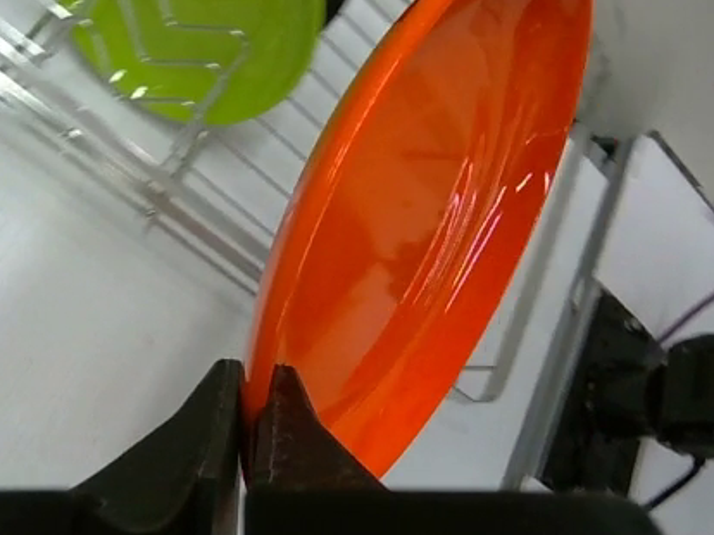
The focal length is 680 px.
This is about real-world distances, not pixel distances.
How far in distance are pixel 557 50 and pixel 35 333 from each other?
29.5 cm

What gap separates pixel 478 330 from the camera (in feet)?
0.739

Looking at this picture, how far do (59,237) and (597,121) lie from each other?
59.7 cm

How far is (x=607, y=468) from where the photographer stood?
61.2 centimetres

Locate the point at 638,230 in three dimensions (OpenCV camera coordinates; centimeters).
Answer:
(28.0, -3.6, 71.4)

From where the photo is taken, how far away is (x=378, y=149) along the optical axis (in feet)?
0.516

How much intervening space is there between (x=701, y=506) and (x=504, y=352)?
30.9cm

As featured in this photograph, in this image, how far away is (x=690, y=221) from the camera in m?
0.776

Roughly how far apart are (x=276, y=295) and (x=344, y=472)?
3.1 cm

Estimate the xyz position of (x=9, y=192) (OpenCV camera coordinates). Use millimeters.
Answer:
(-192, -42, 358)

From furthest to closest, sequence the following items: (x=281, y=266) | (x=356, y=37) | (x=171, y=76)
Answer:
(x=356, y=37), (x=171, y=76), (x=281, y=266)

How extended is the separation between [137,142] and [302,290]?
299 millimetres

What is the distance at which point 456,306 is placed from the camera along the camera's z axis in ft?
0.735

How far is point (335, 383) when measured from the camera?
7.29 inches

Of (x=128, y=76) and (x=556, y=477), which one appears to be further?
(x=556, y=477)

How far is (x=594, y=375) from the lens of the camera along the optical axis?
0.613m

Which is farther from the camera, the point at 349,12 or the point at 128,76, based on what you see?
the point at 349,12

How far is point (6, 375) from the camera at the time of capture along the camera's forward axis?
13.35 inches

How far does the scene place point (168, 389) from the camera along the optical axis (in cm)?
39.2

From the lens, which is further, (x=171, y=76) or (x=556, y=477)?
(x=556, y=477)

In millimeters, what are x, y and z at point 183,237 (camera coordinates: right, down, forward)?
(-109, -19, 417)

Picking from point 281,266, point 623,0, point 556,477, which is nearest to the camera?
point 281,266

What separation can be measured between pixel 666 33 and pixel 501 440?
0.405m
